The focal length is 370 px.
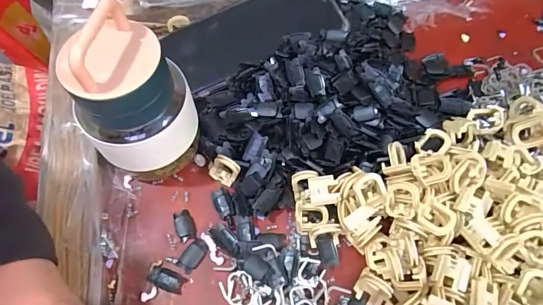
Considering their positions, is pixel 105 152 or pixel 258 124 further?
pixel 258 124

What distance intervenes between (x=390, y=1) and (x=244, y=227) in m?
0.272

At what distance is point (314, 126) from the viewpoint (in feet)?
0.945

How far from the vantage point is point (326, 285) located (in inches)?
10.32

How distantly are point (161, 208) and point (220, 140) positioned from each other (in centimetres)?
7.0

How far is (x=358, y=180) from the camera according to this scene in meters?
0.266

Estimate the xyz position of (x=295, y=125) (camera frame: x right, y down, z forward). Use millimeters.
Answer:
(19, -22, 291)

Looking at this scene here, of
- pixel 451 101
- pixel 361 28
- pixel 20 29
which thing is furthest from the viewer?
pixel 20 29

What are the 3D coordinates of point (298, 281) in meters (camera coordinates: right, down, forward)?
(0.019, 0.090, 0.259)

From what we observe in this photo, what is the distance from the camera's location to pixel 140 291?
0.263 metres

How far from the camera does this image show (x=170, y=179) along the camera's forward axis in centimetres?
30.0

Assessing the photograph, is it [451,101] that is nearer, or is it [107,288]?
[107,288]

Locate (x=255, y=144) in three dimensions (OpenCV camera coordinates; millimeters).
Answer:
(-13, -6, 292)

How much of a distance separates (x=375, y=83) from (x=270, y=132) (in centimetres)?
9.3

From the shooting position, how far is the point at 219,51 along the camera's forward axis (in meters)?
0.329

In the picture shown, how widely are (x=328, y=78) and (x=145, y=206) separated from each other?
17.8cm

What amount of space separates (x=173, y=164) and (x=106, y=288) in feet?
0.324

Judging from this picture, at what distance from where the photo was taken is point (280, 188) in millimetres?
284

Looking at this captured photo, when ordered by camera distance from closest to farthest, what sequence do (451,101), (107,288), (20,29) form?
(107,288)
(451,101)
(20,29)

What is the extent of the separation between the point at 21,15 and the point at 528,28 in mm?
845

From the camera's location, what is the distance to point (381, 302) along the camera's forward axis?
25.6cm

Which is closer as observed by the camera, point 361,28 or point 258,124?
point 258,124

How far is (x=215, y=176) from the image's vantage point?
29.8 centimetres
